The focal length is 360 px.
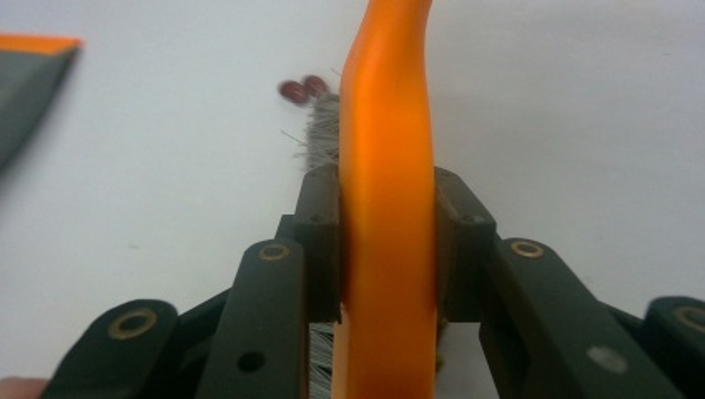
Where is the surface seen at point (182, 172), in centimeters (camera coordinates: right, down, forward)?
(-8.9, -1.4, 18.8)

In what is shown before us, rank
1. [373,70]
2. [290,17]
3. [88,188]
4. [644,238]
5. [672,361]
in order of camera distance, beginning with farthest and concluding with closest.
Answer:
[88,188], [290,17], [644,238], [373,70], [672,361]

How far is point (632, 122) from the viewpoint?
0.12m

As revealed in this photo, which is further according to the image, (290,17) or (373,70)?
(290,17)

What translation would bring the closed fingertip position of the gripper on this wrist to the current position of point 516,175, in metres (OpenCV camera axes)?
(0.051, -0.015, 0.019)

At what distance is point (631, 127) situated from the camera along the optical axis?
0.401ft

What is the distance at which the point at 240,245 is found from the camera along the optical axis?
6.50 inches

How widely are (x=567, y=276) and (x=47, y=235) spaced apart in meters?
0.27

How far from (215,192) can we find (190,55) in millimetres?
88

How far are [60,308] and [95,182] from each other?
7.2 cm

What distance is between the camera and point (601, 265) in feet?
0.38

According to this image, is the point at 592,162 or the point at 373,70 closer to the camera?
the point at 373,70

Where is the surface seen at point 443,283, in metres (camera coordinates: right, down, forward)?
(0.020, 0.019, 0.081)

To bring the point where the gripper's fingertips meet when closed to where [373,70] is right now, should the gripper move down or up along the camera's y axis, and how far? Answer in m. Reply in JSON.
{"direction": "up", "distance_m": 0.034}

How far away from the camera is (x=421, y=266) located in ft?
0.27

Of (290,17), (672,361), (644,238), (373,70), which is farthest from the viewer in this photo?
(290,17)

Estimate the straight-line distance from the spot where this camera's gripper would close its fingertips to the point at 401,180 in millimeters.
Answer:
35

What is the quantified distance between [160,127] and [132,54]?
64 millimetres

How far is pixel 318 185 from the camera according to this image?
9.2cm

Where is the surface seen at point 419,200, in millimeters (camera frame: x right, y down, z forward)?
(15, 0, 82)

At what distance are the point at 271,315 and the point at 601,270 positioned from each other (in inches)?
4.36

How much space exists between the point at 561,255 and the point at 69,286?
0.24 metres

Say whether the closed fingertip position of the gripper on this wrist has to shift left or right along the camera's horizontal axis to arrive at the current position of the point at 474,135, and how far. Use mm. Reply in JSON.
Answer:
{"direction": "right", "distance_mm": 39}

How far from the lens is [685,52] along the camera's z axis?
122 mm

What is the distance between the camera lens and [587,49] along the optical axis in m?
0.13

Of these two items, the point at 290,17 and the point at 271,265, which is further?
the point at 290,17

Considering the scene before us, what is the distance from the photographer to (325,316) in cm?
7.8
